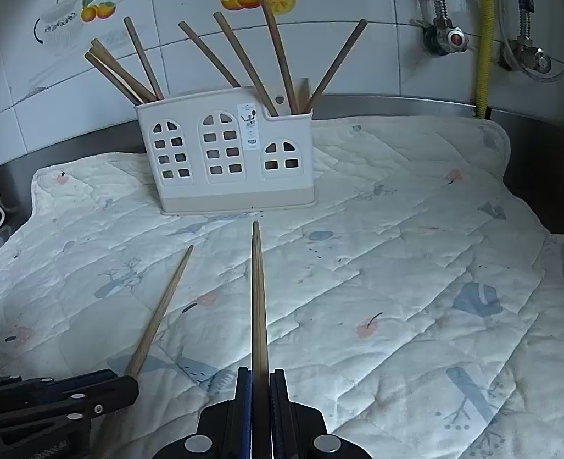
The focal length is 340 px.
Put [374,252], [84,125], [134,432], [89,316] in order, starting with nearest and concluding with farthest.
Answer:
[134,432], [89,316], [374,252], [84,125]

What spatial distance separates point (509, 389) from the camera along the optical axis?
154mm

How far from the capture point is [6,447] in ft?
0.227

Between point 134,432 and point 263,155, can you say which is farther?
point 263,155

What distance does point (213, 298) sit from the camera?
0.836 ft

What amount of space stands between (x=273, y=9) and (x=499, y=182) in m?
0.397

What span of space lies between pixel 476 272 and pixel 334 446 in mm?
245

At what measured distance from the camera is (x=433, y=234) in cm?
31.4

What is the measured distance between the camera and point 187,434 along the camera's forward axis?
0.154 m

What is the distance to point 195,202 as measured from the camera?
392 millimetres

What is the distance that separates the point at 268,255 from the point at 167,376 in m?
0.143

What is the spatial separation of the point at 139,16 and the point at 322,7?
260mm

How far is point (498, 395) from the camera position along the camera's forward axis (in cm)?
15.3

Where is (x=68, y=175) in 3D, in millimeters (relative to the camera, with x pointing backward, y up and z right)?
(-496, 110, -359)

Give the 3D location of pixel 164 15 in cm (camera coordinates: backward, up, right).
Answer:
(-40.3, 32.4, -15.8)

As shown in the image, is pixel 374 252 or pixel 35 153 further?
pixel 35 153

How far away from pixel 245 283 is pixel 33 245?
346 mm

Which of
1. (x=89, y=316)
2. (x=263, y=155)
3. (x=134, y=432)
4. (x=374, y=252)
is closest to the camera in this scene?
(x=134, y=432)

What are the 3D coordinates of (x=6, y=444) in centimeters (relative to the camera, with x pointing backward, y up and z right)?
(-7.0, -7.0, -9.8)

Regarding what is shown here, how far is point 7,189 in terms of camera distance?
0.548 m

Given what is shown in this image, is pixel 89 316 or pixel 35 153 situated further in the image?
pixel 35 153

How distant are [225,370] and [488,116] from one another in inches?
18.62

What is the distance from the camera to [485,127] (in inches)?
15.73
